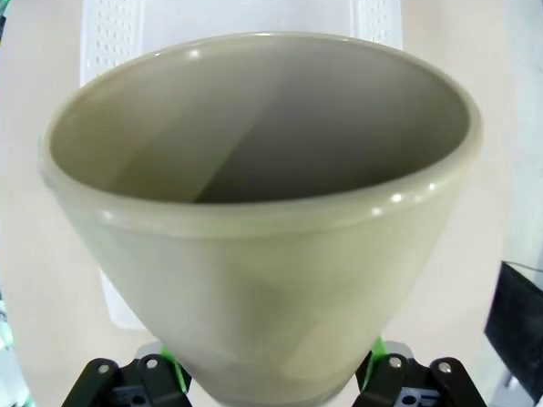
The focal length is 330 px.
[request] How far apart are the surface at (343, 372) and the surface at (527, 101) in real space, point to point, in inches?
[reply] Close to 63.1 inches.
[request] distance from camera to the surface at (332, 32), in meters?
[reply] Maybe 0.268 meters.
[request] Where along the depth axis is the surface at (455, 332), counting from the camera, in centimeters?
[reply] Around 30.7 centimeters.
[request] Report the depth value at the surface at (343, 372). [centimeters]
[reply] About 8.5 centimeters from the camera.
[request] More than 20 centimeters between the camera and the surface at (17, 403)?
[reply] Yep.
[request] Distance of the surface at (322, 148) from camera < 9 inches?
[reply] Yep.
